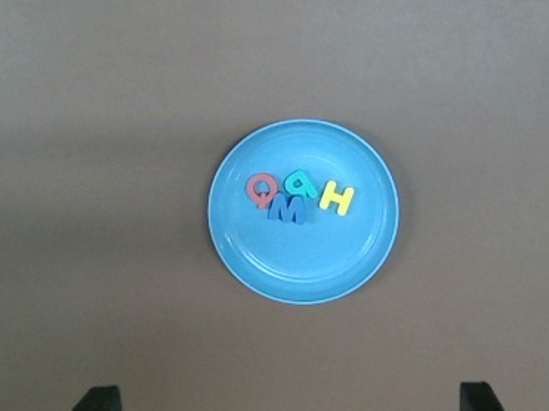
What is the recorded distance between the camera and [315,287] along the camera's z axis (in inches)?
24.50

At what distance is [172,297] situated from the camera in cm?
65.2

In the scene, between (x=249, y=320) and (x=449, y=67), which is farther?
(x=249, y=320)

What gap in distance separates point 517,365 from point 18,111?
0.61 meters

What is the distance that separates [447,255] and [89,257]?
392 mm

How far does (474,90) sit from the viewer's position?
574mm

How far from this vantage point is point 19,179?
0.64 meters

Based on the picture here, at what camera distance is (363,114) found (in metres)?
0.59

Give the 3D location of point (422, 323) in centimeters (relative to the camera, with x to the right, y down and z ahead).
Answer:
(16.6, 13.2, 63.5)

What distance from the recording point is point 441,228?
610mm

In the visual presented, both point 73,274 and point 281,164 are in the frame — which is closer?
point 281,164

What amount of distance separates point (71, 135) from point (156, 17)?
0.15m

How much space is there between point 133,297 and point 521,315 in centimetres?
43.4

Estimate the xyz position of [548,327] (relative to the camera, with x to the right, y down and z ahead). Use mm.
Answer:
(310, 139, 625)

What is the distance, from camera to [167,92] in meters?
0.60

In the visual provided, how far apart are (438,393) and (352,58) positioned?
39.2 centimetres

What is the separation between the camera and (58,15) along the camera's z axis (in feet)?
1.95

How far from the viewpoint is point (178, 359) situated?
66.9 cm

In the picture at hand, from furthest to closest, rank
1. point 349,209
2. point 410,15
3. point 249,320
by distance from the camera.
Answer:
1. point 249,320
2. point 349,209
3. point 410,15

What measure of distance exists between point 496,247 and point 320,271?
0.20 metres

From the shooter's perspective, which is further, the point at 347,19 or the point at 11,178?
the point at 11,178

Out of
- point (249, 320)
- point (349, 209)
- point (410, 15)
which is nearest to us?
point (410, 15)

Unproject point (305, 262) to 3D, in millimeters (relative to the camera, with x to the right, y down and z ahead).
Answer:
(35, 61, 625)
